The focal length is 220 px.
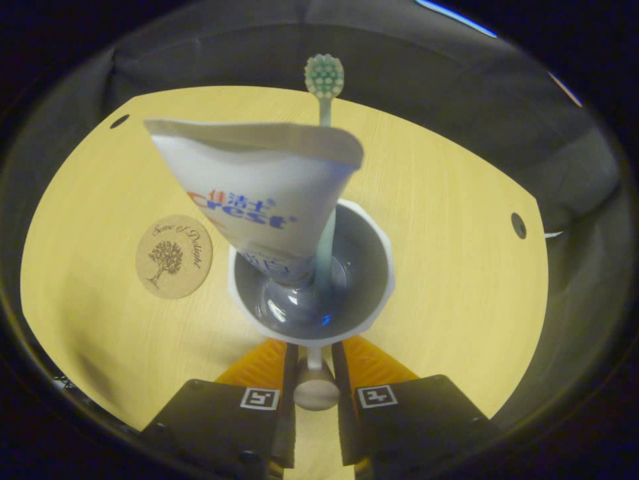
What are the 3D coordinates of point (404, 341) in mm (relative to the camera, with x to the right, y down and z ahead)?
(83, 110, 175)

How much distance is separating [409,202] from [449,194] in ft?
0.25

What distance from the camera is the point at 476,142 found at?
34.2 centimetres

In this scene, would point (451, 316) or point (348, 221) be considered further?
point (451, 316)

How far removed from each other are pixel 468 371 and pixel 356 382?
0.21 m

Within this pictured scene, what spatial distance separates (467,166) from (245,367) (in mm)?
415

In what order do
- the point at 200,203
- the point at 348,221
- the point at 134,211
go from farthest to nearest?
the point at 134,211 > the point at 348,221 > the point at 200,203

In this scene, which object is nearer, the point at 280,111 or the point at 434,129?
the point at 280,111

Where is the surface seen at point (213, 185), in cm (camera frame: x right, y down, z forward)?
(-2.1, -1.3, 3.9)

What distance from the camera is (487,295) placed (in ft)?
0.66

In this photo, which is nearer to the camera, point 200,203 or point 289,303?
point 200,203

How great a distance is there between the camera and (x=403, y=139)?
27.6 cm

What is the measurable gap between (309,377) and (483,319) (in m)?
0.24

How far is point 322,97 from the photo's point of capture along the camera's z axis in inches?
3.10

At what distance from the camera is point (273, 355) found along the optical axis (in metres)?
0.10

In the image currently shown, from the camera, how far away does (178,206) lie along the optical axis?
19.6 cm

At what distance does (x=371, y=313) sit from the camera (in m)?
0.09

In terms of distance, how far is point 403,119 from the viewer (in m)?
0.30

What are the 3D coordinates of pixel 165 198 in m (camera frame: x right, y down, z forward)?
(-0.177, -0.057, 0.196)

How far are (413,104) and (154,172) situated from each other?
48.9 centimetres

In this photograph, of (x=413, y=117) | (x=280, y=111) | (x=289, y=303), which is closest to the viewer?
(x=289, y=303)

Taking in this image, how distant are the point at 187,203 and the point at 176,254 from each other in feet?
0.21

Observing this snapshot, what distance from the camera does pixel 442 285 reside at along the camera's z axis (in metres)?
0.20
